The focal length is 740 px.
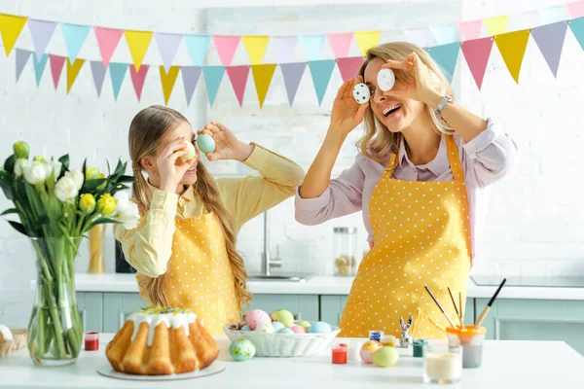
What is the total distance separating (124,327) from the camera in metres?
1.44

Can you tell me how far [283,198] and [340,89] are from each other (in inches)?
14.2

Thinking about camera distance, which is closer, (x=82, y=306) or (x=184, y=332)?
(x=184, y=332)

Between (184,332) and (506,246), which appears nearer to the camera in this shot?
(184,332)

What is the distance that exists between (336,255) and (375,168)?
1.31 metres

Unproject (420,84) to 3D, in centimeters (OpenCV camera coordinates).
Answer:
(33, -29, 192)

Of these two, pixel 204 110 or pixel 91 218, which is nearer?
pixel 91 218

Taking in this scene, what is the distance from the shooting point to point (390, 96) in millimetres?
1994

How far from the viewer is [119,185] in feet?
5.18

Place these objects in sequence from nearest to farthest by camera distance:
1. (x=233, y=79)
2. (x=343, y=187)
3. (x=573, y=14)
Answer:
1. (x=343, y=187)
2. (x=573, y=14)
3. (x=233, y=79)

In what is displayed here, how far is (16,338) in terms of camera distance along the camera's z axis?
1623 millimetres

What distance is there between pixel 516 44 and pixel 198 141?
113cm

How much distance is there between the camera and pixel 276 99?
11.3 feet

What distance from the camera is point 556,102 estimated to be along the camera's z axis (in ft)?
10.8

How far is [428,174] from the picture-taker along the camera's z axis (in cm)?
202

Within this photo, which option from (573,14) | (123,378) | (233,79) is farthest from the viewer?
(233,79)

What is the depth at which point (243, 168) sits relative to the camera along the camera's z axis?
11.4ft

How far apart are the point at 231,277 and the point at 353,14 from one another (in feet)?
5.89

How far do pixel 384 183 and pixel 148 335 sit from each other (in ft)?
2.82

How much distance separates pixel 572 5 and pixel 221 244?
1458 millimetres

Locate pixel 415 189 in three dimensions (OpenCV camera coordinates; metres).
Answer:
(0.32, -0.01, 1.95)

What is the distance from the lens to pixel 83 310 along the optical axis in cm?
305

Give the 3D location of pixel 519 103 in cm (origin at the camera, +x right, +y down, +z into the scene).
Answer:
(102, -41, 331)
